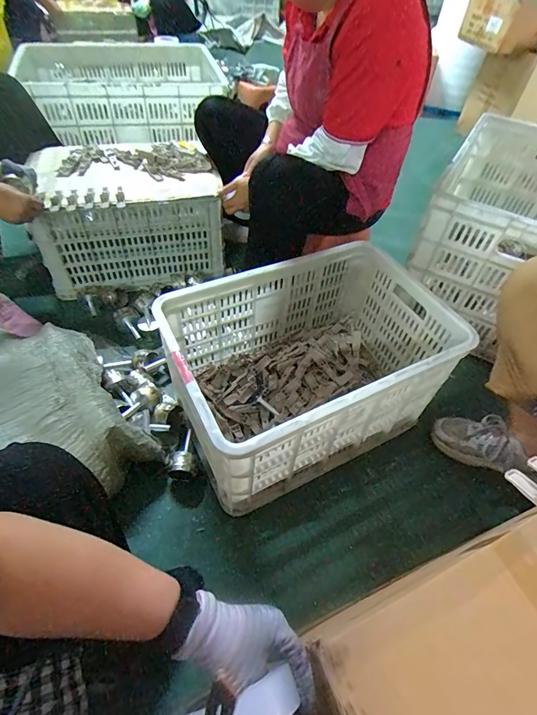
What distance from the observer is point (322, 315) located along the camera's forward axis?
1024 mm

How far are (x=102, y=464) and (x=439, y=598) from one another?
599 mm

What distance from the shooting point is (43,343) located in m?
0.872

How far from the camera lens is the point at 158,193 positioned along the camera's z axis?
1.076 metres

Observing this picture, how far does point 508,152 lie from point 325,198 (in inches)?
31.19

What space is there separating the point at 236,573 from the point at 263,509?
0.417ft

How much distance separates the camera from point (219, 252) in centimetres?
119.7

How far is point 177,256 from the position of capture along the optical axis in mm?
1192

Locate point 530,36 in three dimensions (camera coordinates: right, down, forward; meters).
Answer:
(1.236, -1.518, 1.770)

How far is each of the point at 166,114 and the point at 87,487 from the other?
1385mm

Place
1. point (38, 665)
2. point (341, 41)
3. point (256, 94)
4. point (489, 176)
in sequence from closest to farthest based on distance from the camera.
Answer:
point (38, 665) < point (341, 41) < point (489, 176) < point (256, 94)

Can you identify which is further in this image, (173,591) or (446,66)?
(446,66)

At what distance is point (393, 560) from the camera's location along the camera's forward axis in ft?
2.399

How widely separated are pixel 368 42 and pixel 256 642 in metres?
1.021

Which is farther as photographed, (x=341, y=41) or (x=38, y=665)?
(x=341, y=41)

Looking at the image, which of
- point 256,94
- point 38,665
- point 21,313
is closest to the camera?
point 38,665

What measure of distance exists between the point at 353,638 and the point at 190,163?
1.210m

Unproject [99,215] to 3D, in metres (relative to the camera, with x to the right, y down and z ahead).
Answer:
(-0.472, -0.396, 1.048)

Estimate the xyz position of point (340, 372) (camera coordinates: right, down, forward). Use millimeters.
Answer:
(186, 38, 970)

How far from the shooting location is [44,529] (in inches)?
12.10

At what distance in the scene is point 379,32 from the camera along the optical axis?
0.744 meters

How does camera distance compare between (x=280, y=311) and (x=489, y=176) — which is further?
(x=489, y=176)

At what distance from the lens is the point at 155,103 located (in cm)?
130.8
